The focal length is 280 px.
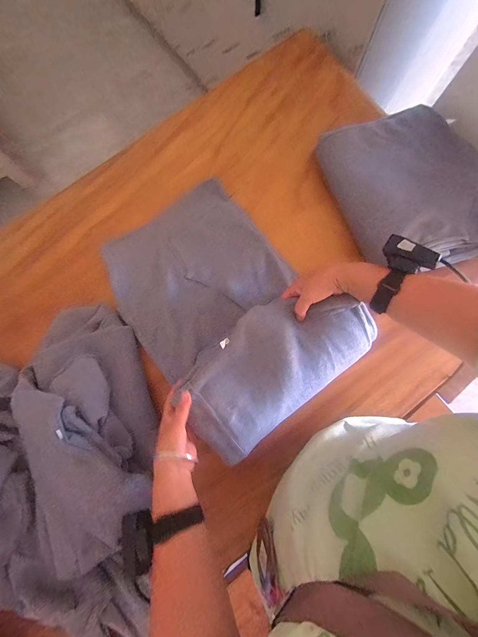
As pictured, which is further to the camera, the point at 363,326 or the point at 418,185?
the point at 418,185

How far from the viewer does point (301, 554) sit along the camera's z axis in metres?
0.27

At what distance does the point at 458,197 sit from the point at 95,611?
2.974 feet

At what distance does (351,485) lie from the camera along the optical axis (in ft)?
0.96

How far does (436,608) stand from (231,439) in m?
0.28

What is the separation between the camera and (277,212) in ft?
1.89

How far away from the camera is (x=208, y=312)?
1.727 feet

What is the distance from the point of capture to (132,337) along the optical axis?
50.7cm

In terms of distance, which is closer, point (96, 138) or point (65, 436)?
point (65, 436)

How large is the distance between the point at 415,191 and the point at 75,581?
0.84 metres

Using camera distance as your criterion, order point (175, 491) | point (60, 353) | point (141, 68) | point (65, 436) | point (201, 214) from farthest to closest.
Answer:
point (141, 68), point (201, 214), point (60, 353), point (65, 436), point (175, 491)

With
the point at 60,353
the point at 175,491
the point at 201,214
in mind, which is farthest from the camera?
the point at 201,214

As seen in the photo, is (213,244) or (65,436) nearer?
(65,436)

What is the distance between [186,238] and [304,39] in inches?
18.53

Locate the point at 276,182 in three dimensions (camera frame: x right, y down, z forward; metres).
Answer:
(0.076, -0.281, 0.568)

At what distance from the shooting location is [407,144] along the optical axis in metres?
0.50

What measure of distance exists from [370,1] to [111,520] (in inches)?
38.65

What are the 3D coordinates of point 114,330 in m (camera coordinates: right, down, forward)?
(-0.227, 0.021, 0.501)

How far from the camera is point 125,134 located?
1291mm

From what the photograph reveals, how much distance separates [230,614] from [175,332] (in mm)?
386

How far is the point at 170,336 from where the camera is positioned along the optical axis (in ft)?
1.70

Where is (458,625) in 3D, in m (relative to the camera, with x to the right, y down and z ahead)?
(0.134, 0.188, 0.169)

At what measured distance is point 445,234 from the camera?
49.2 centimetres
